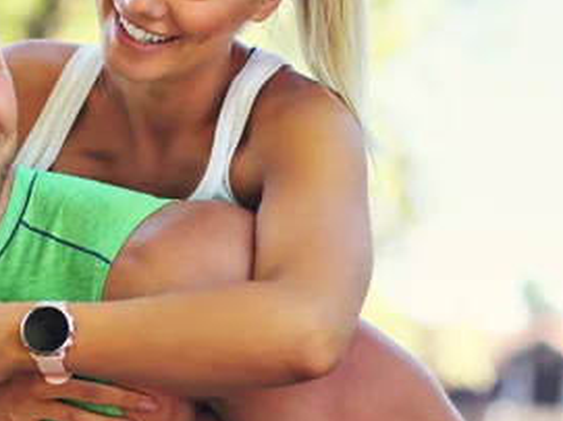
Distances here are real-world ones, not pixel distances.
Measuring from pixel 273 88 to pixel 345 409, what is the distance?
630 mm

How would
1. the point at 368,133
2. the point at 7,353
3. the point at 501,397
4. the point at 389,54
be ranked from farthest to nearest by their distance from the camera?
the point at 501,397 → the point at 389,54 → the point at 368,133 → the point at 7,353

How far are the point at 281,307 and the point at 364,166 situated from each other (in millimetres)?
389

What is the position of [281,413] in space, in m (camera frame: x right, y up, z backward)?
(0.00, -0.21, -1.86)

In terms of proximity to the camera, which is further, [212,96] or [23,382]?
[212,96]

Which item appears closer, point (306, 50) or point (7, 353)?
point (7, 353)

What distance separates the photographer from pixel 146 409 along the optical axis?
1.86 metres

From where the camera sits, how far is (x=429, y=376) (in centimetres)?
196

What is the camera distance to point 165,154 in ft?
8.18

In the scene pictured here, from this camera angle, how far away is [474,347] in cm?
1539

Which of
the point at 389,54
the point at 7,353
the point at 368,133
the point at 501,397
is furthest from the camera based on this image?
the point at 501,397

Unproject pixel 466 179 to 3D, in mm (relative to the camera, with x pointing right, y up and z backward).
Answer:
(1493, 254, -14653)

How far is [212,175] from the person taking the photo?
2.29m

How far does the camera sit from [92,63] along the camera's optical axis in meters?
2.57

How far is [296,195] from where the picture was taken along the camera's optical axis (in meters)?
2.06

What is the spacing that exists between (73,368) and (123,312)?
3.1 inches

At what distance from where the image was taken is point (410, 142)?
1417 cm

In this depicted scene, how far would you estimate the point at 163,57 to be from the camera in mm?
2442

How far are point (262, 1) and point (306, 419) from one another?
876 millimetres

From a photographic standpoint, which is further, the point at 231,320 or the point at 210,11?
the point at 210,11

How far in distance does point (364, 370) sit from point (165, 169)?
0.64m

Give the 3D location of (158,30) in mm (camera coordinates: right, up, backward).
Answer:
(-165, 244, -2419)

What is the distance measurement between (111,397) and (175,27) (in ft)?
2.36
